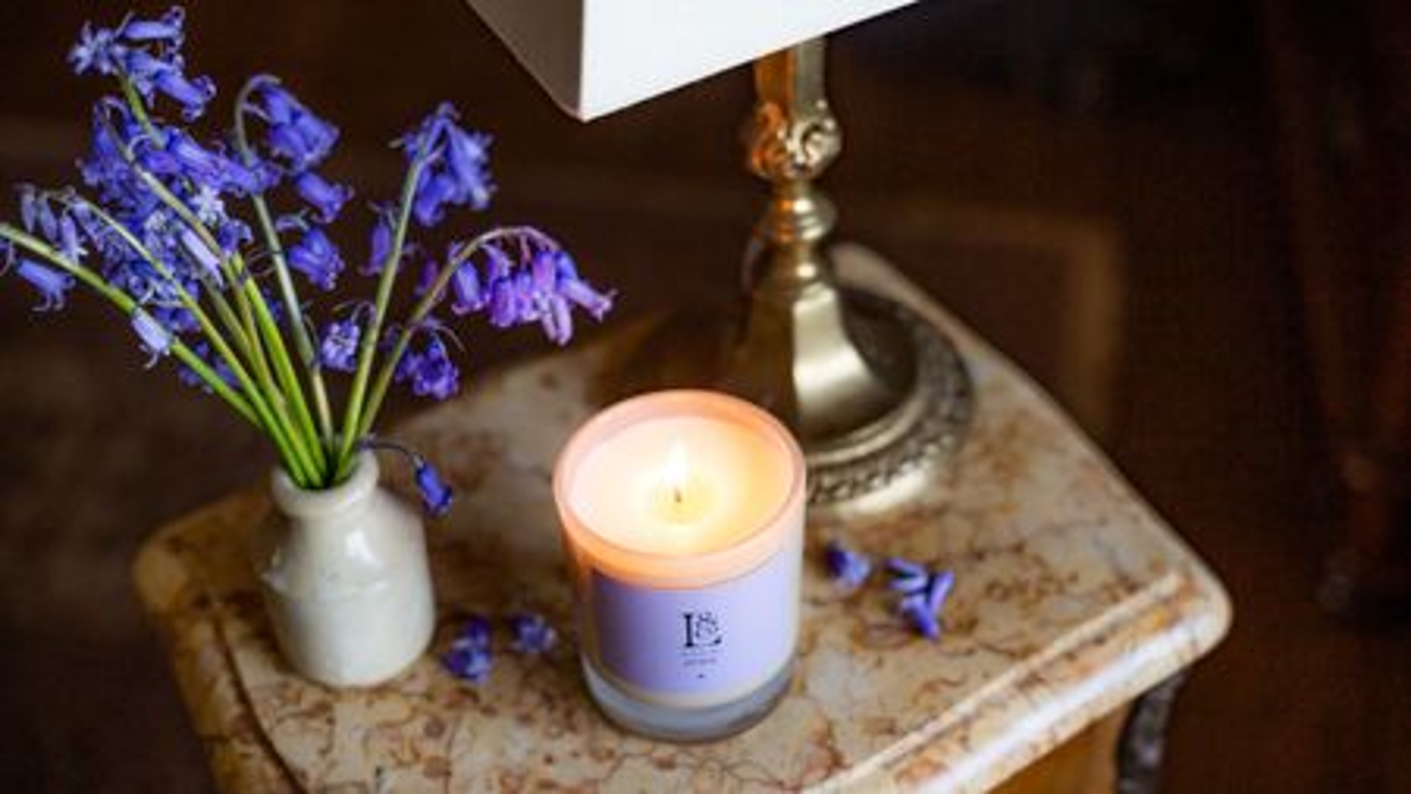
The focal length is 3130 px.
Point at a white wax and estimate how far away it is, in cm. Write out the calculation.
Location: (678, 488)
Endpoints: (569, 494), (791, 475)
Span in the image = sqrt((791 - 569)**2 + (494 - 475)**2) = 223 px
Real span ~ 7.4 cm
Distance from the camera = focal length * real span / span in the image = 3130 * 7.4 / 223 = 103.9 cm
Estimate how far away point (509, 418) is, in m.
1.173
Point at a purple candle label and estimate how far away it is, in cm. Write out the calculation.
Location: (697, 629)
Endpoints: (597, 641), (797, 616)
Span in the image = sqrt((797 - 597)**2 + (641 - 616)**2) = 202 px
Real span ~ 6.6 cm
Distance from the camera = focal length * real span / span in the image = 3130 * 6.6 / 202 = 102.3 cm
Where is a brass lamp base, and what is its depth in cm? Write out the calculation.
Location: (816, 324)
Endpoints: (760, 61), (873, 513)
Span in the image = sqrt((873 - 760)**2 + (513 - 61)**2) = 466 px
Real span ~ 16.8 cm
Distance from the camera = focal length * real span / span in the image = 3130 * 16.8 / 466 = 112.8 cm
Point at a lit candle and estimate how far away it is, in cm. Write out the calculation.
Location: (685, 560)
Endpoints: (675, 393), (694, 739)
Span in the image = sqrt((694 - 675)**2 + (739 - 393)**2) = 347 px
Real span ~ 11.3 cm
Distance from the camera = focal length * real span / span in the image = 3130 * 11.3 / 347 = 101.9 cm
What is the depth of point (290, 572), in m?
1.032
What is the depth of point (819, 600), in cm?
109.7
